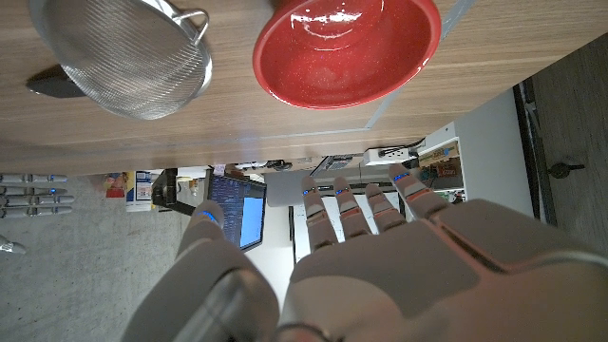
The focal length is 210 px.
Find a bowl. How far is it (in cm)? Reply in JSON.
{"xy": [347, 50], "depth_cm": 24.9}
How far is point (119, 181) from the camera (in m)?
1.083
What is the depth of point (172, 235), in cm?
169.4
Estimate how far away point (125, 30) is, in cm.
18.3
